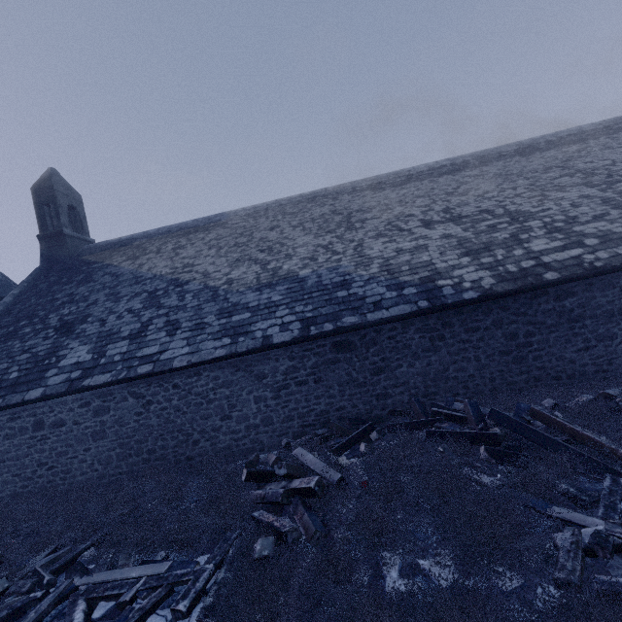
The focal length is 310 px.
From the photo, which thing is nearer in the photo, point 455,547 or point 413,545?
point 455,547

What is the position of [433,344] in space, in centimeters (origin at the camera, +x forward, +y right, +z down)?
(788, 311, 85)

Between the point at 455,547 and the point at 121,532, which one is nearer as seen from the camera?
the point at 455,547

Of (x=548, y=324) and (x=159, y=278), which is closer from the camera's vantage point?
(x=548, y=324)

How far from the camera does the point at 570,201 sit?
1004 centimetres

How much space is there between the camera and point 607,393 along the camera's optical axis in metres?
6.03

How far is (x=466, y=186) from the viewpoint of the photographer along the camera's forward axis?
488 inches

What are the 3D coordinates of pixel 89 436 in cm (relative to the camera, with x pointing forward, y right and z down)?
(823, -585, 333)

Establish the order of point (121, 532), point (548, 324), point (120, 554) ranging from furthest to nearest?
point (548, 324) > point (121, 532) > point (120, 554)

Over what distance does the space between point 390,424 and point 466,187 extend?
32.9 ft

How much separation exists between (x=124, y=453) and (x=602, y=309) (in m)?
12.7

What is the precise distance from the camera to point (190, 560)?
182 inches

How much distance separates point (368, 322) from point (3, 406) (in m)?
9.79

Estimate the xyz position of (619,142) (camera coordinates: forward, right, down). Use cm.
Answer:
(1262, 1252, -684)

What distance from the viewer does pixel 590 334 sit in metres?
7.71

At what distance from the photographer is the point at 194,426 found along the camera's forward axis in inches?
319

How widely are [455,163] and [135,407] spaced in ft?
51.4

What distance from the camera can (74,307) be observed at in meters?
11.0

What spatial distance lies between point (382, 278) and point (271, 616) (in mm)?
7400

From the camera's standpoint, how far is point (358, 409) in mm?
7930

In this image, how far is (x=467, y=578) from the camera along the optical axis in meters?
3.44

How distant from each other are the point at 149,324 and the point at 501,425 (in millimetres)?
9396

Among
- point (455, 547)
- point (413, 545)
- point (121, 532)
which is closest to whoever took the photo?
point (455, 547)
